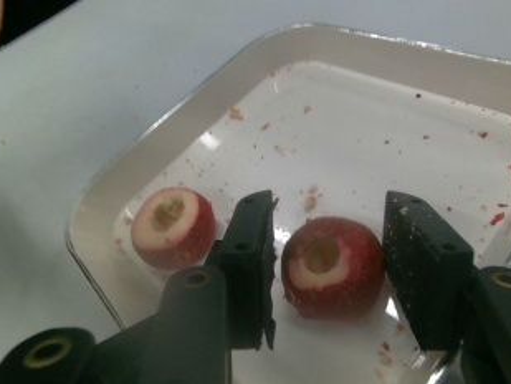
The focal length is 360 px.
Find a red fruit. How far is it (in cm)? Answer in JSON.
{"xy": [333, 270], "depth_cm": 8.7}
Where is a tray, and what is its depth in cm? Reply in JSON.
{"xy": [343, 115], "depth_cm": 15.7}
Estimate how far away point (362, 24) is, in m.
0.200
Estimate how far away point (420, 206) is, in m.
0.083
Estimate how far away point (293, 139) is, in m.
0.157
